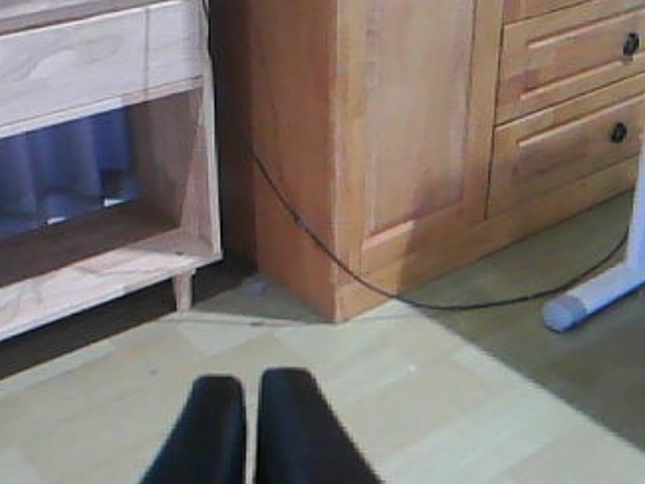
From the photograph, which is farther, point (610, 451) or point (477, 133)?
point (477, 133)

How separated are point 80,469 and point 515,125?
1.022 metres

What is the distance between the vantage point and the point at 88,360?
1691mm

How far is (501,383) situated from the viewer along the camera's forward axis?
64.89 inches

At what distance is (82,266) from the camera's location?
1.735m

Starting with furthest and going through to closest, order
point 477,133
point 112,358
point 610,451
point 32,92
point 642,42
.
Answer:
point 642,42, point 477,133, point 112,358, point 610,451, point 32,92

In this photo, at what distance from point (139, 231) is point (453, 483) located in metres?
0.758

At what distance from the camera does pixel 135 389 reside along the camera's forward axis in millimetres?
1620

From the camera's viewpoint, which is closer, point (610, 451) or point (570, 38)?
point (610, 451)

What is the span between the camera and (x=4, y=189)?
1883 mm

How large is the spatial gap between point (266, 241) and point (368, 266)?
0.213 m

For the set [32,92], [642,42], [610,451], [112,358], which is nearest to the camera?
[32,92]

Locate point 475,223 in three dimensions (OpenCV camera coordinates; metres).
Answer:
(0.297, -0.037, 1.940)

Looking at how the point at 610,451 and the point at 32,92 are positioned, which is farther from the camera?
the point at 610,451

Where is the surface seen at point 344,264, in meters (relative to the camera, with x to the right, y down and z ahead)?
(0.039, 0.040, 1.738)

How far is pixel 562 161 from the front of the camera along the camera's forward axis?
2.062 meters

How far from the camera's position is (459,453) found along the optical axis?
150.5 cm

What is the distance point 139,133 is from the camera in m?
1.877

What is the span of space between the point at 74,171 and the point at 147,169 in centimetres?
18.5

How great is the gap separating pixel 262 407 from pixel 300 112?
156.5cm

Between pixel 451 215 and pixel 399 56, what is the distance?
38.1 cm

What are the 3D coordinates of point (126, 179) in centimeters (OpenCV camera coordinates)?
(-40.4, -12.8, 200.4)

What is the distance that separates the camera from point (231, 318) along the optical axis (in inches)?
71.14
